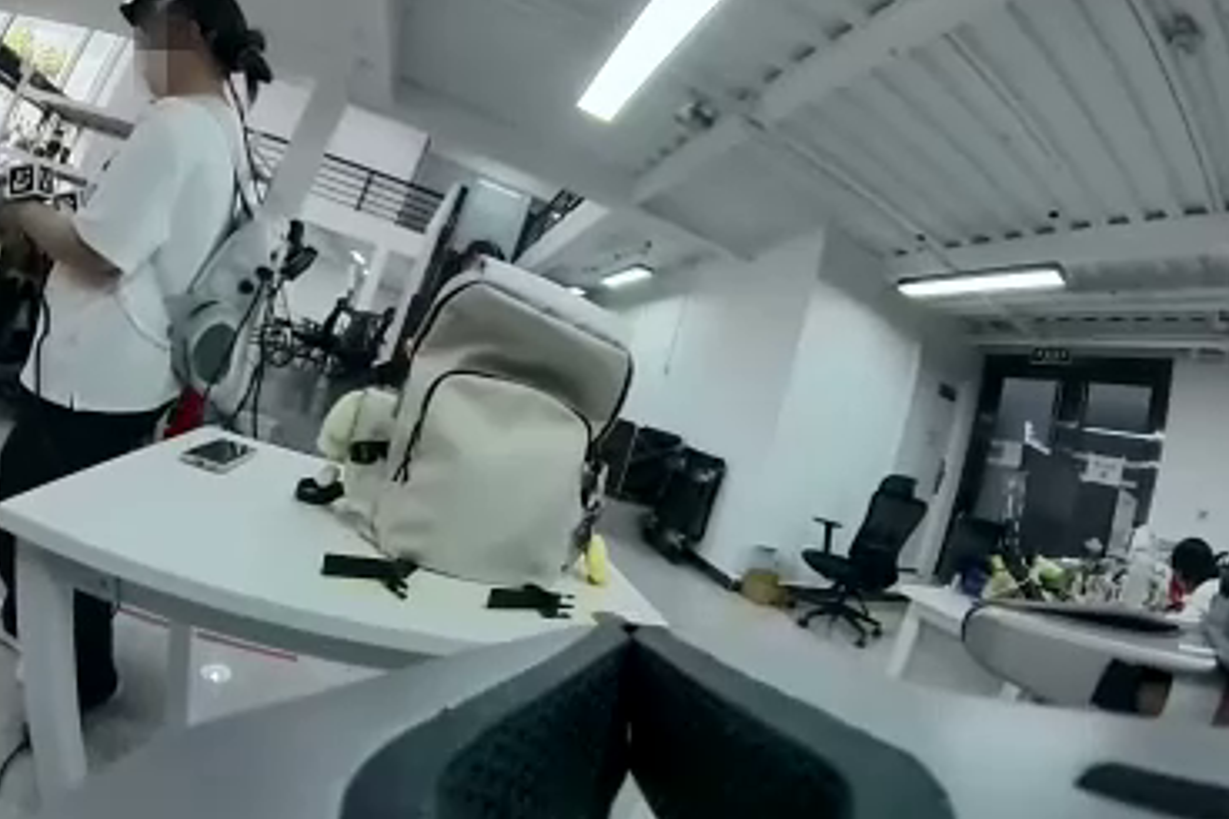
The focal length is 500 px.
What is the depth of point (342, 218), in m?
4.67
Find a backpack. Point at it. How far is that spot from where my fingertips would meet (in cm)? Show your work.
Where the fingertips would meet: pixel (658, 620), depth ≈ 11.0 cm
Backpack: pixel (519, 386), depth ≈ 68.5 cm
Ahead = object depth - fingertip depth = 68.5 - 11.0 = 57.5 cm
Right of the fingertips ≈ -15.2 cm
Down from the fingertips ≈ -5.7 cm
Total distance = √(ahead² + right² + down²) = √(57.5² + (-15.2)² + (-5.7)²) = 59.7 cm
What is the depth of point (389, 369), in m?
0.66
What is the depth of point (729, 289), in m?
4.52
